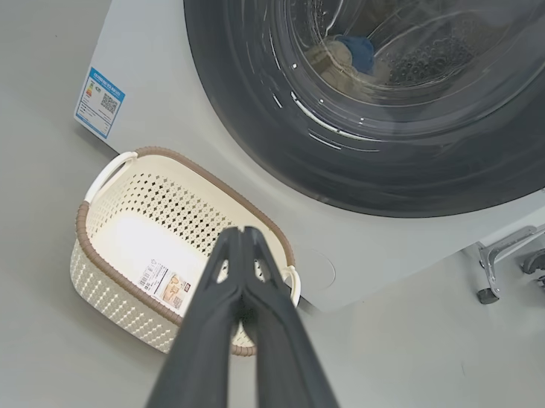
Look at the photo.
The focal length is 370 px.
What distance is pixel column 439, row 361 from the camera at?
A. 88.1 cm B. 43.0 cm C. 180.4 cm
A
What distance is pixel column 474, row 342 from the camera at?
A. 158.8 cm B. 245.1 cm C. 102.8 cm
C
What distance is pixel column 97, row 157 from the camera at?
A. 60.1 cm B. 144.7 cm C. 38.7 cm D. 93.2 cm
A
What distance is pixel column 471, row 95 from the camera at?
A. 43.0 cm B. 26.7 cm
A
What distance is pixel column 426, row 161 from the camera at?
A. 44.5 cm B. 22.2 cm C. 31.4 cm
A
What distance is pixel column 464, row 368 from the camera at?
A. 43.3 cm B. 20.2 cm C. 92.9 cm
C
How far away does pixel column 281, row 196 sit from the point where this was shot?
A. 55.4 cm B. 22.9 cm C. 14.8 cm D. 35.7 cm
A
